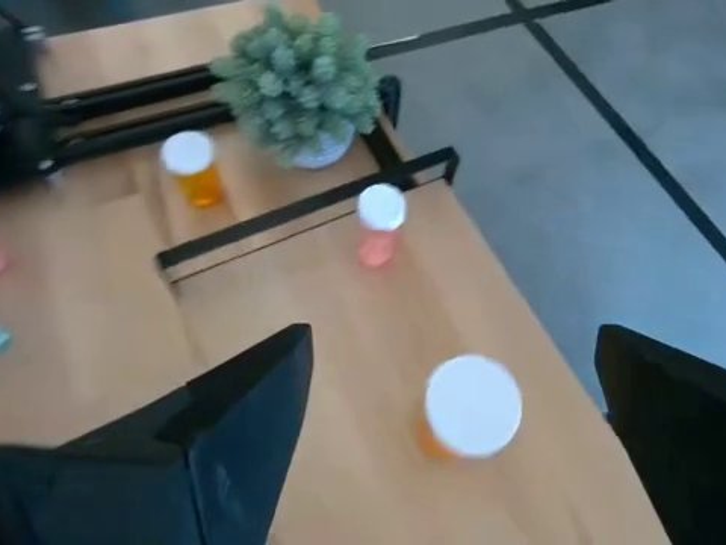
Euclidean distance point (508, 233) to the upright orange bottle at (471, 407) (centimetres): 128.7
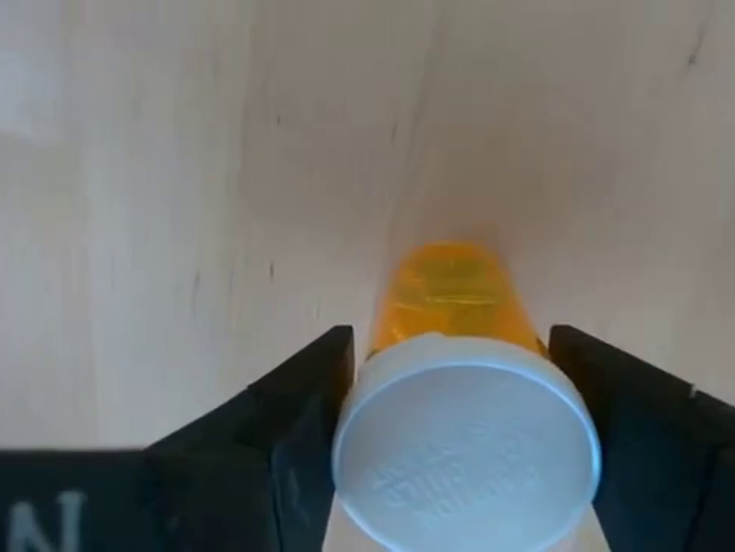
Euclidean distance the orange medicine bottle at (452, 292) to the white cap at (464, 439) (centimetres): 4.2
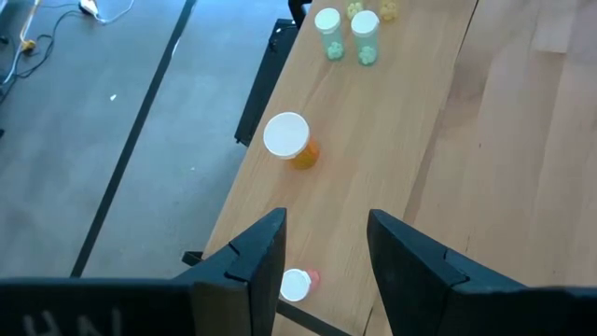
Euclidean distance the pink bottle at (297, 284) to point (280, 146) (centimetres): 12.4
